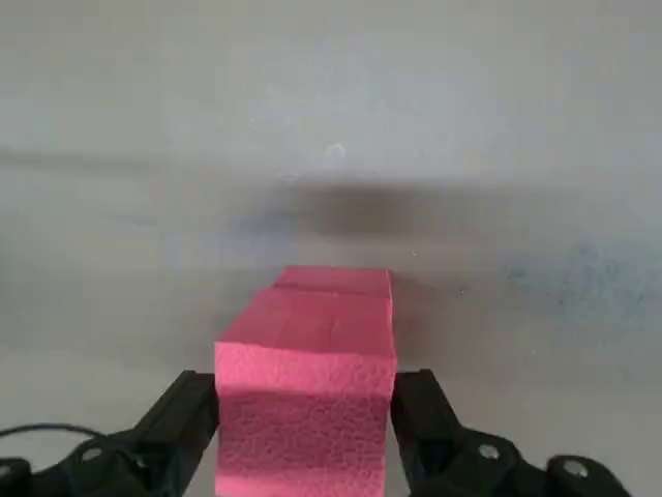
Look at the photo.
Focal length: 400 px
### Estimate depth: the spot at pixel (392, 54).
21.8 centimetres

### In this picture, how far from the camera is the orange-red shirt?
Not visible

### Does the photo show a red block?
Yes

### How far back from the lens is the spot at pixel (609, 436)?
25.3 centimetres

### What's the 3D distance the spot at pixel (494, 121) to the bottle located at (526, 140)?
Bottle not visible

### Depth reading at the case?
Case not found

